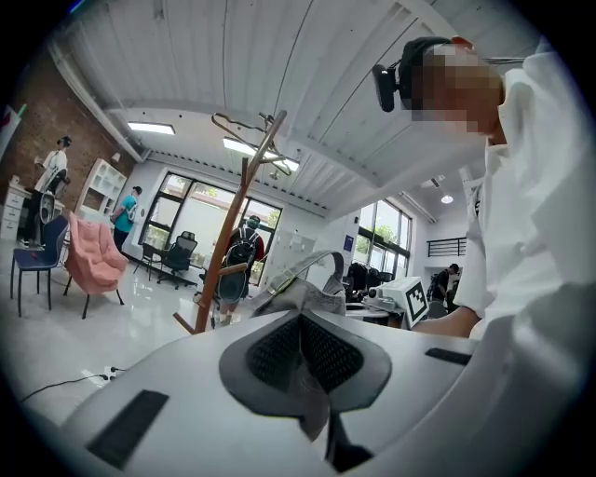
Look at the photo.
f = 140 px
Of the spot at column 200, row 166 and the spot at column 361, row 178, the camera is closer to the spot at column 361, row 178.
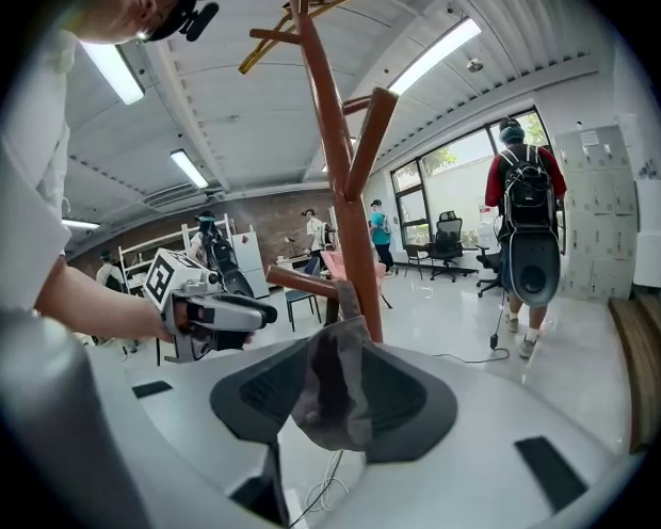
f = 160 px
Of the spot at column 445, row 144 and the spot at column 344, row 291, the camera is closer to the spot at column 344, row 291.
